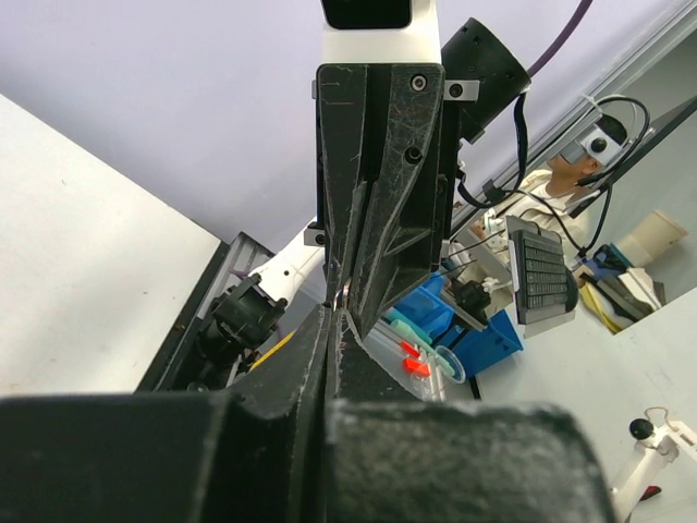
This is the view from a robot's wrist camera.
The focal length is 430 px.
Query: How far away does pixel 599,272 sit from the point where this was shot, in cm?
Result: Approx. 260.1 centimeters.
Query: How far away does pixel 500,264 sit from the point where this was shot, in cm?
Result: Approx. 84.4 centimeters.
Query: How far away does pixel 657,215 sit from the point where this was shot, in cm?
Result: Approx. 255.1 centimeters.
